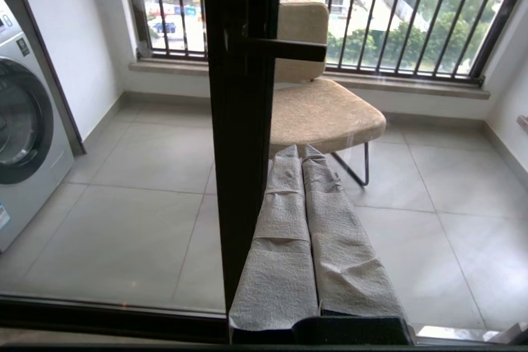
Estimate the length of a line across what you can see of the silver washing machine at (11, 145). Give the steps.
True size: about 90.1 cm
Endpoints: (11, 12), (11, 243)
Size in pixels = 243 - 12 = 231 px
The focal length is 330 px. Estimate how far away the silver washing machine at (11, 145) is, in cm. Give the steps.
Depth = focal length * true size / size in pixels = 330 * 90.1 / 231 = 128.7 cm
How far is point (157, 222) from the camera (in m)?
1.499
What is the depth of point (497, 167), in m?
1.916
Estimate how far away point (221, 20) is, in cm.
40.8
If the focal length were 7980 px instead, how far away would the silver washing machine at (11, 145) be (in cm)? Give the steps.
Depth = focal length * true size / size in pixels = 7980 * 90.1 / 231 = 3112.5 cm
